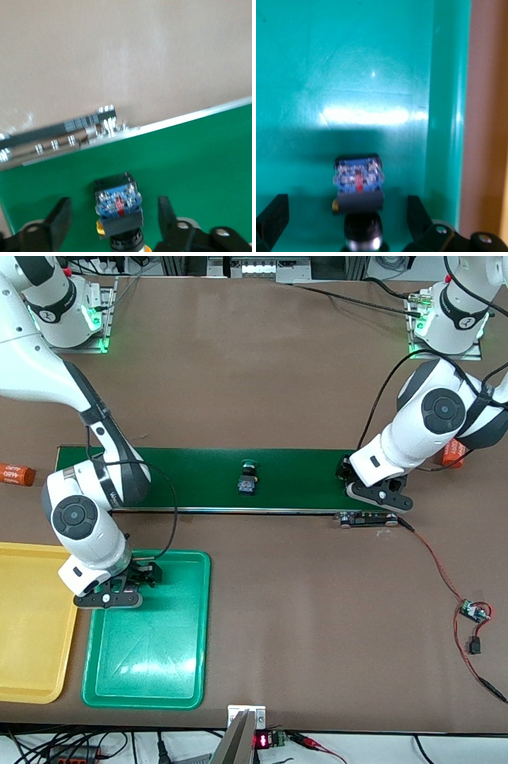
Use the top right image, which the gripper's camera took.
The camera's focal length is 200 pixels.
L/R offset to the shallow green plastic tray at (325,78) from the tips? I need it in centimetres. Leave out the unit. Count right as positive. -2.1
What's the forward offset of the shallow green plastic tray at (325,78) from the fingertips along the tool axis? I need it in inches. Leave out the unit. 0.9
